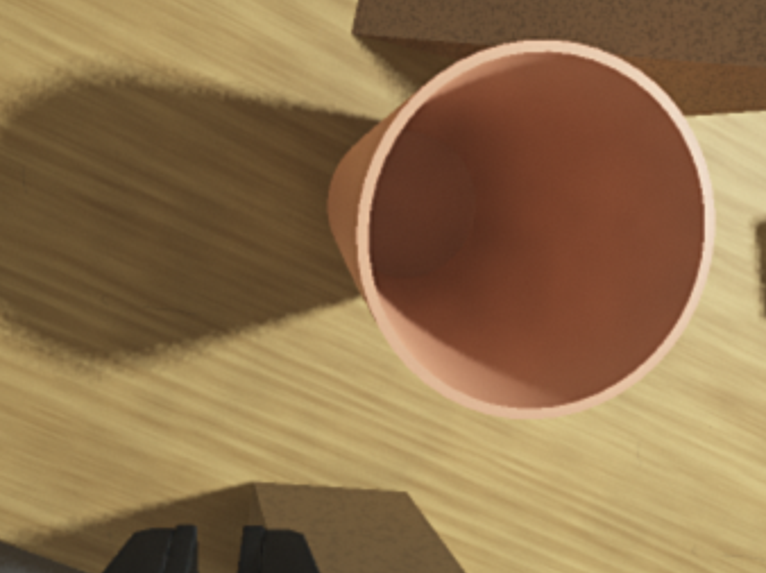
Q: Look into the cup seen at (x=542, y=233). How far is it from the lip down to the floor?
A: 11.9cm
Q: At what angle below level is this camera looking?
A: 73°
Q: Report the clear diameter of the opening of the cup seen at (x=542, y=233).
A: 9.0cm
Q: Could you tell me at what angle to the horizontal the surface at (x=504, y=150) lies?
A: 82°
